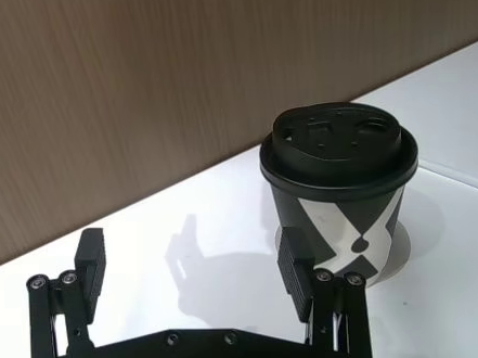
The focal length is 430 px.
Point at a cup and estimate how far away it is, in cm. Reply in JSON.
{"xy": [337, 162], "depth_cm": 21.5}
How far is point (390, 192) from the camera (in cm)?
22.0
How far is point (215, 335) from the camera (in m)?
0.120
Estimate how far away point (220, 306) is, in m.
0.274
